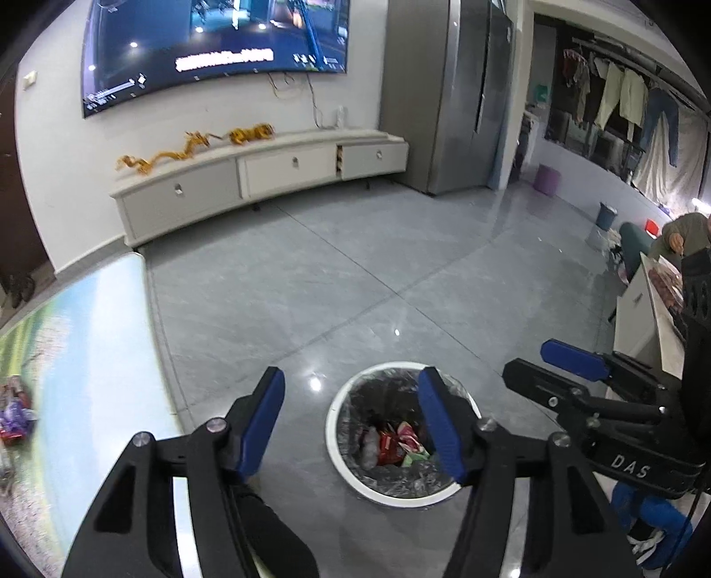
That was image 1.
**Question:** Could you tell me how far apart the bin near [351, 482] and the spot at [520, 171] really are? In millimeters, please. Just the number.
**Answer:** 3693

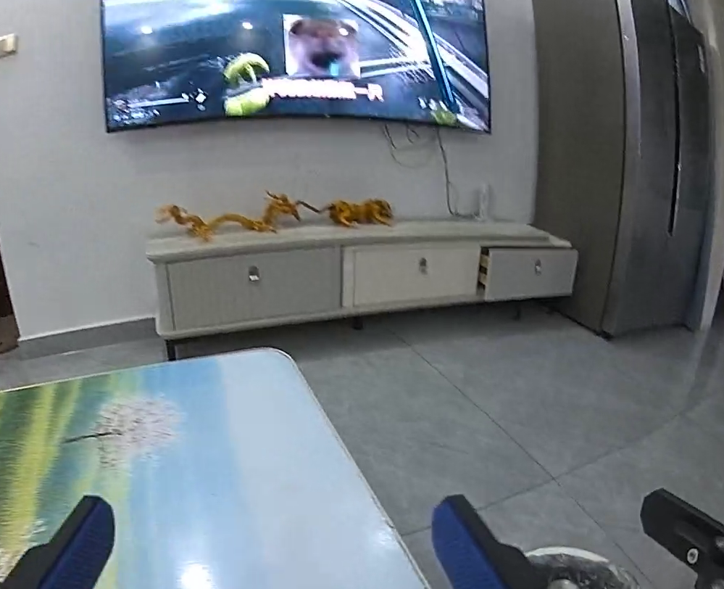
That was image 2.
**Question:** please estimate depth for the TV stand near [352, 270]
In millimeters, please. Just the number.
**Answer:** 1546

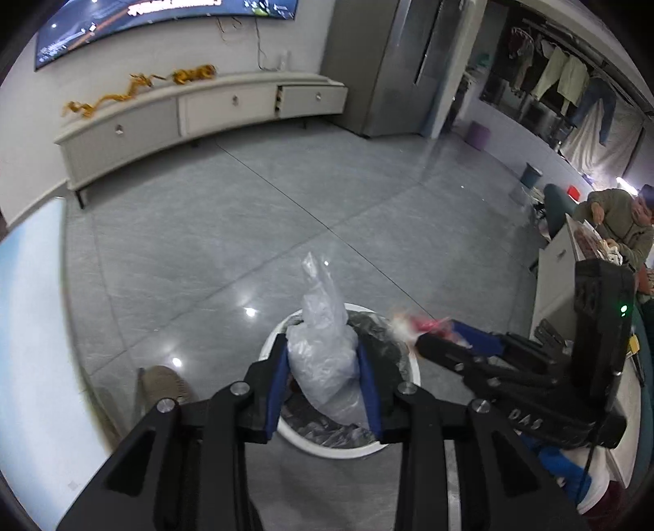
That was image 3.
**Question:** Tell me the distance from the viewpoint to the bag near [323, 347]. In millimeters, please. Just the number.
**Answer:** 106

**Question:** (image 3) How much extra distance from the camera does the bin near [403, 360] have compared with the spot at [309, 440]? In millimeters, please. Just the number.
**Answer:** 87

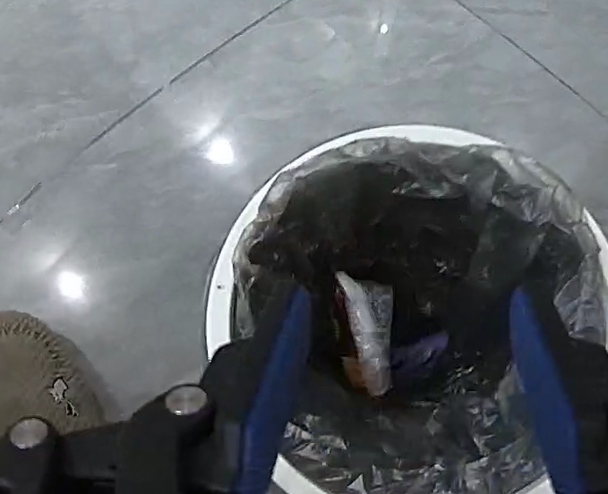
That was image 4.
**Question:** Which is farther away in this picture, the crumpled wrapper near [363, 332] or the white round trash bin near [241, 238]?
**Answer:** crumpled wrapper

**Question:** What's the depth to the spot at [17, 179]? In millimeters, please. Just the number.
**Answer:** 596

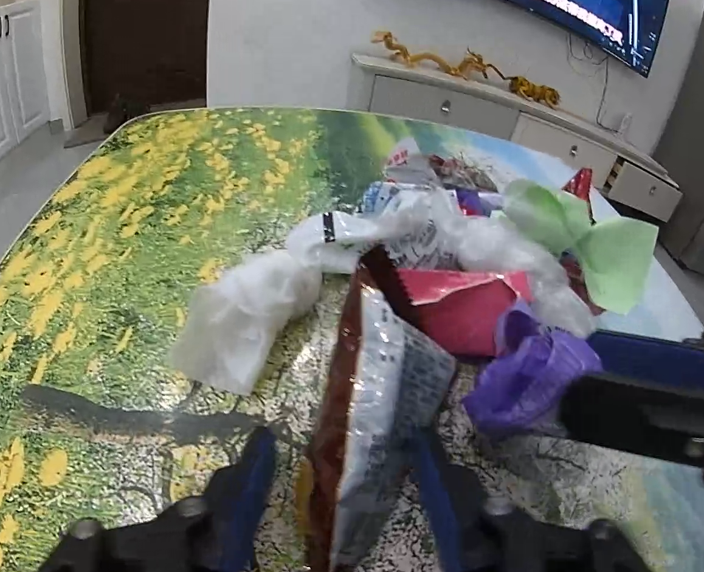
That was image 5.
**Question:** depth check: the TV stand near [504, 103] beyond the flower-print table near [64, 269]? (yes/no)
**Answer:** Yes

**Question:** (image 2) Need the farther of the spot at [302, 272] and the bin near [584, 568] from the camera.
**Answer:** spot at [302, 272]

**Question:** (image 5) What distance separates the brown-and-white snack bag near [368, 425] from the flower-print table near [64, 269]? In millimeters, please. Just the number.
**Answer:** 196

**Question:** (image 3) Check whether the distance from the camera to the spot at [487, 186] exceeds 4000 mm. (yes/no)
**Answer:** No

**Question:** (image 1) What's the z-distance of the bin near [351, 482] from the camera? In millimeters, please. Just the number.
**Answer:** 300

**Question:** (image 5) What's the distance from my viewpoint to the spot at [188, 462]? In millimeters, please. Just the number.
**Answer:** 112

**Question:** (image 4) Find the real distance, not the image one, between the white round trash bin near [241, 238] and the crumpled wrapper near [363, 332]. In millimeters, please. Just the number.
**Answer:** 113

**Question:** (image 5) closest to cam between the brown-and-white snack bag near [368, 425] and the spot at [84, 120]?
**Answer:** brown-and-white snack bag near [368, 425]

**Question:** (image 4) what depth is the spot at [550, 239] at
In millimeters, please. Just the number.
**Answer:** 303

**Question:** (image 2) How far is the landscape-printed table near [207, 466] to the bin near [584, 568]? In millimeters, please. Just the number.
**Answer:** 476

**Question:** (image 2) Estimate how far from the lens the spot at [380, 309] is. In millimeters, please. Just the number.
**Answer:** 1649

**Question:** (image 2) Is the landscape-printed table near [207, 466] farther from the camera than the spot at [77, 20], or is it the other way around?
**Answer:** spot at [77, 20]

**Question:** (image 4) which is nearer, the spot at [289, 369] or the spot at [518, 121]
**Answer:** spot at [289, 369]

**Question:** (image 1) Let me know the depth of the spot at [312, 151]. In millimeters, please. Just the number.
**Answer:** 1327

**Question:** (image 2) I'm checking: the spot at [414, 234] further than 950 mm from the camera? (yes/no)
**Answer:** Yes

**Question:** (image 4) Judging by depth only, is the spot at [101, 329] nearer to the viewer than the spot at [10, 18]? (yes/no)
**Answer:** Yes

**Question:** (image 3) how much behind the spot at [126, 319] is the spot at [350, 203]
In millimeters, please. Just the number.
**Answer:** 512

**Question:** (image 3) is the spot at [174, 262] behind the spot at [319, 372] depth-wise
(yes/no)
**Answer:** Yes

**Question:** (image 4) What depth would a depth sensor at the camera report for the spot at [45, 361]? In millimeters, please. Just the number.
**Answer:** 474

